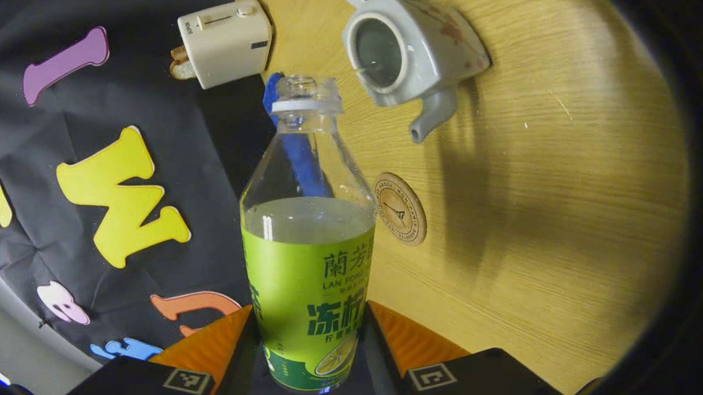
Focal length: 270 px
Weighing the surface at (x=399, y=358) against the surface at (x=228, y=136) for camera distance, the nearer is the surface at (x=399, y=358).
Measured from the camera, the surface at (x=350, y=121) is 32.7 cm away.
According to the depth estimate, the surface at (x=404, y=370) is 7.5 cm from the camera.
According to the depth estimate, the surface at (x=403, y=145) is 26.0 cm from the camera.
